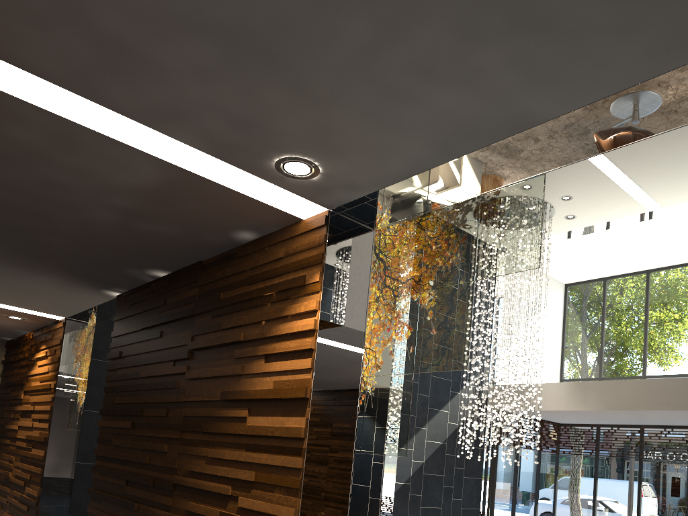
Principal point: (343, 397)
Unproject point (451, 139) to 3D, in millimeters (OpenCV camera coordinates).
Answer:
(391, -940, 2112)

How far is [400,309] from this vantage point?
410 centimetres

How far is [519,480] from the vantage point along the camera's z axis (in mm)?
11611

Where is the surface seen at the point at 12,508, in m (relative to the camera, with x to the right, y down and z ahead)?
(-3.77, 1.27, 6.59)

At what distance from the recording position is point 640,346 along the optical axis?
11.6 meters

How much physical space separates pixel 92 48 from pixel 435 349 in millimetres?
2552

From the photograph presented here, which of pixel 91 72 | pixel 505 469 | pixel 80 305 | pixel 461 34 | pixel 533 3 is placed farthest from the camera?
pixel 505 469

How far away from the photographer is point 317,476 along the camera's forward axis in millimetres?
2734

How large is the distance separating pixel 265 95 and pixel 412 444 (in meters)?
7.95

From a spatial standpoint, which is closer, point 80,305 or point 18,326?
point 80,305

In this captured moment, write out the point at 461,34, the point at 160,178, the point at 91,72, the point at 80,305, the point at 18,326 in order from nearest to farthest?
the point at 461,34
the point at 91,72
the point at 160,178
the point at 80,305
the point at 18,326

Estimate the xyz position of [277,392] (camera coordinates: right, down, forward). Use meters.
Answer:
(-0.33, -0.03, 2.86)

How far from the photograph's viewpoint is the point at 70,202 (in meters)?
3.02

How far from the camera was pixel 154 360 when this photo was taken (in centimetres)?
409

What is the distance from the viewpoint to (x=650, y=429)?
11193 millimetres

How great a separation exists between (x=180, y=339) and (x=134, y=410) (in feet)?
2.56

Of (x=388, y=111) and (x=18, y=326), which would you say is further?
(x=18, y=326)

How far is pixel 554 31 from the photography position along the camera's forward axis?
156 cm

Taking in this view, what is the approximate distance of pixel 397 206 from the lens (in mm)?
2705

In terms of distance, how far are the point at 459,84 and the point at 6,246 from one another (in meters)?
3.34

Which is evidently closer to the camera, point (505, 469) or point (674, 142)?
point (674, 142)

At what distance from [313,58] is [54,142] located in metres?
1.30

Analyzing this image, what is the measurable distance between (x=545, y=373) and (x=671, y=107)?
36.2ft
